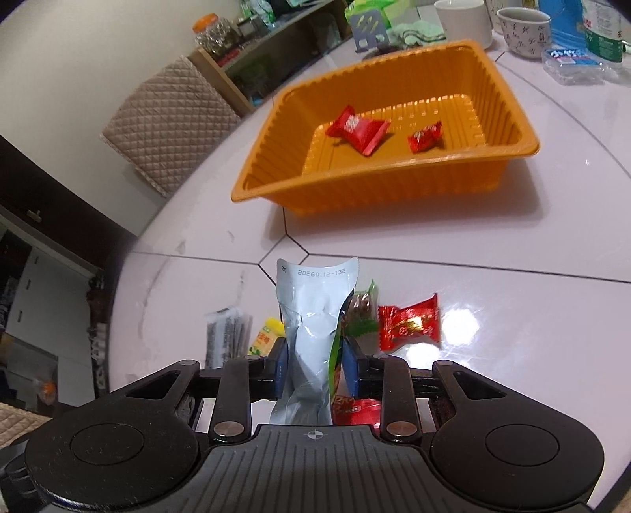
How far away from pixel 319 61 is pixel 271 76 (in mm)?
818

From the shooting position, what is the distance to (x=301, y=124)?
36.1 centimetres

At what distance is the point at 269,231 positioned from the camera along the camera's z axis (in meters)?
0.33

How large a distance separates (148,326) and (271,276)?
22.9 centimetres

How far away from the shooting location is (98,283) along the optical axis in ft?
7.83

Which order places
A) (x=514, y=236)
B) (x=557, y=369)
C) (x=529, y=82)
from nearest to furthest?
(x=557, y=369), (x=514, y=236), (x=529, y=82)

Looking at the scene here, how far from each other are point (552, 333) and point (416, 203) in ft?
0.54

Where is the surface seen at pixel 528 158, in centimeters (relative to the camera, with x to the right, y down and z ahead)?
(20.4, -10.9, 21.2)

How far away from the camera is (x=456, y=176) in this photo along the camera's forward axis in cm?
21.0

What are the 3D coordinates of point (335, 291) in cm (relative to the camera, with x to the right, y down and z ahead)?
(1.0, 0.9, 14.4)

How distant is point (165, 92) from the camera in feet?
2.70

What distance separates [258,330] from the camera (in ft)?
0.91

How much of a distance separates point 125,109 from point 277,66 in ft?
2.45

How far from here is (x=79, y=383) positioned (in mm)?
1521

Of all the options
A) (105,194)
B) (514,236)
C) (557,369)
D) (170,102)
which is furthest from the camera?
(105,194)

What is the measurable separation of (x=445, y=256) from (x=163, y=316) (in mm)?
356

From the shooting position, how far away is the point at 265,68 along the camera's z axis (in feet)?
3.73

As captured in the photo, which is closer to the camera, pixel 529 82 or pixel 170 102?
pixel 529 82

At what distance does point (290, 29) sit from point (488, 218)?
1.45 meters

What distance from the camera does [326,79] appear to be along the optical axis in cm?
32.4

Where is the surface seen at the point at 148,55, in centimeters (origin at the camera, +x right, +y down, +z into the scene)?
(-69.7, -91.2, 83.4)

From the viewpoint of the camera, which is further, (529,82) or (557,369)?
(529,82)
